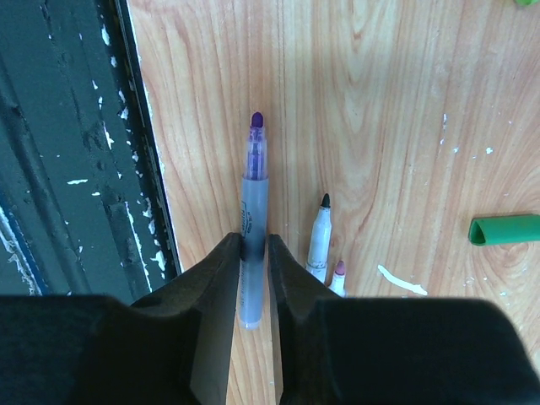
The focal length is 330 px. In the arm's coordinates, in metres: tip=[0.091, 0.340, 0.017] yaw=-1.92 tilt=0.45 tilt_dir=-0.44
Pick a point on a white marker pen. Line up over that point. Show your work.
White marker pen: at (319, 245)
Going straight down, the gripper lands at: (253, 243)
Offset right in the image: about 0.030 m
Offset up in the image: about -0.001 m
Image right, in the arm's axes = (cos(yaw), sin(yaw)) = (cos(-1.92), sin(-1.92)) = (-0.342, -0.940)
Image up, in the arm's axes = (-sin(yaw), cos(yaw)) = (0.940, -0.342)
Move = offset right * image right + offset up * image up = 0.030 * (-0.342, -0.940) + (-0.001) * (0.940, -0.342) = (-0.011, -0.028) m
New position = tip + move = (0.091, 0.340) + (-0.011, -0.028) = (0.080, 0.312) m
Distance to move = sqrt((-0.011)^2 + (-0.028)^2) = 0.030 m
Lined up before moving (within 0.02 m)? 0.030 >= 0.02, so no
